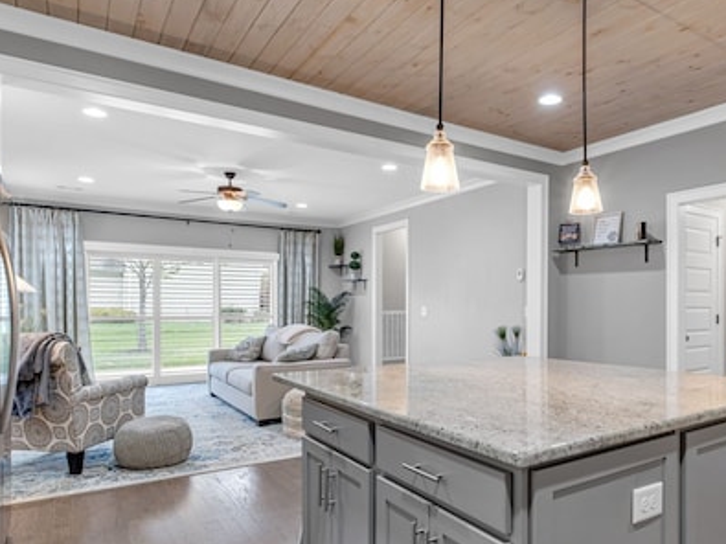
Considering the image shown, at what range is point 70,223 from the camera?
24.9ft

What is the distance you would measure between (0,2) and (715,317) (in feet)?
17.5

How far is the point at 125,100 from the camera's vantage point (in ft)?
10.6

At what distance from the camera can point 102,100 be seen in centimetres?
321

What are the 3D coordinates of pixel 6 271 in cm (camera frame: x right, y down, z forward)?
(-149, 1, 247)

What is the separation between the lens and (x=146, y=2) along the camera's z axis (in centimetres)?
281

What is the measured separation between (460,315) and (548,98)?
3.09m

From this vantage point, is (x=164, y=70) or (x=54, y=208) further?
(x=54, y=208)

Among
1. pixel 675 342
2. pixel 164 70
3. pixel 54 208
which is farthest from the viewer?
pixel 54 208

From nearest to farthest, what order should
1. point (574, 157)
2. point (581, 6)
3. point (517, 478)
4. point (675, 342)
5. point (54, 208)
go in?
point (517, 478) → point (581, 6) → point (675, 342) → point (574, 157) → point (54, 208)

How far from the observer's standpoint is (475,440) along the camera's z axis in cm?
117

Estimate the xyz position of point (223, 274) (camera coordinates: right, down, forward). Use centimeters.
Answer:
(-213, 7, 868)

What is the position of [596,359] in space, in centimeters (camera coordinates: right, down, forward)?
(212, 79, 456)

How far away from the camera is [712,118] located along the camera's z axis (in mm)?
3759

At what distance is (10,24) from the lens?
2931 millimetres

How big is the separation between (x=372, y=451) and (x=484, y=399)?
0.39 m

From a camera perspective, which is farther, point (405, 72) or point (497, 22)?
point (405, 72)

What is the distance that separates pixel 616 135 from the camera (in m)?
4.42

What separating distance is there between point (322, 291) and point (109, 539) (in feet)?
21.0

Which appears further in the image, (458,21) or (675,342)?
(675,342)

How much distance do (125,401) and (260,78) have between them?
2.67m

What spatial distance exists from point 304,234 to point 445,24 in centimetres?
636

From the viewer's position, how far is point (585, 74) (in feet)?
10.4
